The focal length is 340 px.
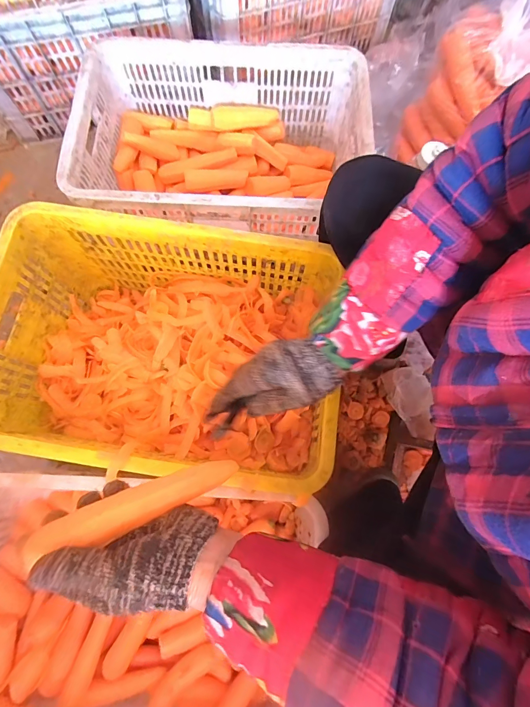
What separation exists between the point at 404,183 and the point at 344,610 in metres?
0.42

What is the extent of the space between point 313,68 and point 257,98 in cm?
12.6

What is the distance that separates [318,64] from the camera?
26.33 inches

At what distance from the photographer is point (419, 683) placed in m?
0.20

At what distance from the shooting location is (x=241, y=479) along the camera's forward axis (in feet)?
1.41

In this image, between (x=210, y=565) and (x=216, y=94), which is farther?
(x=216, y=94)

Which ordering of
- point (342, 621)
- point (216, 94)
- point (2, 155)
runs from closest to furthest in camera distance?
point (342, 621) → point (216, 94) → point (2, 155)

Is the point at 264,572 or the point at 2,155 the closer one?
the point at 264,572

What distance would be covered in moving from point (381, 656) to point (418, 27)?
4.552 ft

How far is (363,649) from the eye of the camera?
205mm

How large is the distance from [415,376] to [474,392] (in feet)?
1.57

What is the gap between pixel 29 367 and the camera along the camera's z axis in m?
0.59

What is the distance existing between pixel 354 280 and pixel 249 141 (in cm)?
56.2

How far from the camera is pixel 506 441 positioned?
0.690ft

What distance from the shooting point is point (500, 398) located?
0.22 metres

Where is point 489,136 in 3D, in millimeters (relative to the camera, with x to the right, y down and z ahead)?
(162, -156, 245)

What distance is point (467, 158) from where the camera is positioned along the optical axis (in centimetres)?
25.9

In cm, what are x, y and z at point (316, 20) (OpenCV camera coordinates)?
(13.3, -86.7, 88.6)

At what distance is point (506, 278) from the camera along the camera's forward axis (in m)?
0.21

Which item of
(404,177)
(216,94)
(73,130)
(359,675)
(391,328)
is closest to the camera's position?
(359,675)

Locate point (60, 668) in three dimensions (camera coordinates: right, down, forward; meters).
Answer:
(-0.291, 0.449, 0.485)

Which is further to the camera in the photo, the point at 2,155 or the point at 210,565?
the point at 2,155

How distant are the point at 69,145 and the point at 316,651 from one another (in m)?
0.74
